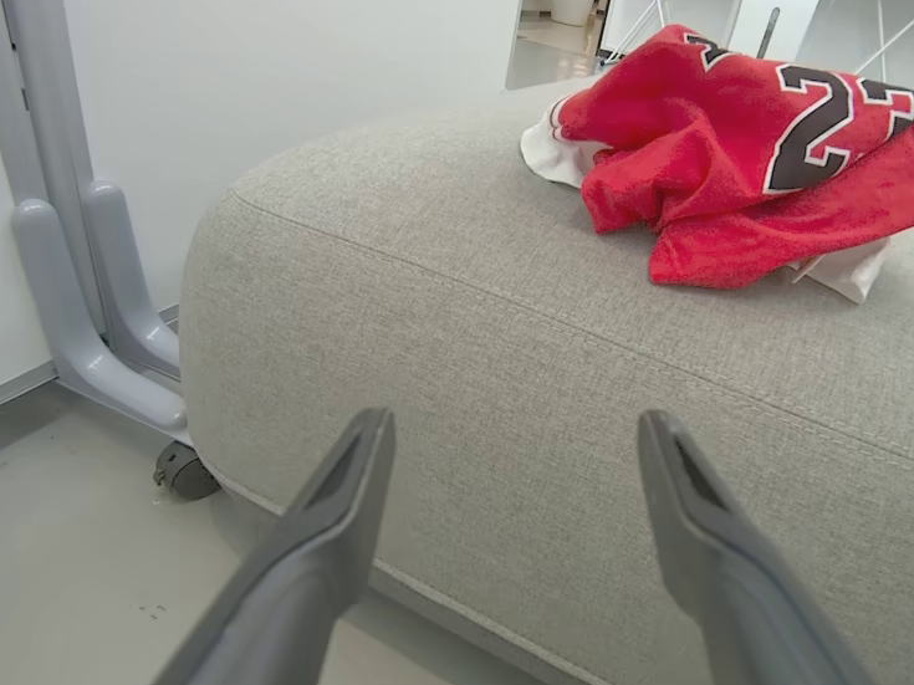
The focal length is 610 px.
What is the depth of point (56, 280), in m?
0.536
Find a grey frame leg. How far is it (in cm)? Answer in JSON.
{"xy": [64, 280], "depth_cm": 54.0}
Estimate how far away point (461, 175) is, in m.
0.381
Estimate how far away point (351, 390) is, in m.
0.347
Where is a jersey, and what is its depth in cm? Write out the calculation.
Pixel: (759, 142)
Opposite edges: (726, 289), (788, 63)
Size in the image = sqrt((788 - 726)**2 + (289 - 63)**2) = 234 px
True size ~ 11.5 cm
Depth = focal length * true size / size in the image = 610 * 11.5 / 234 = 30.0 cm
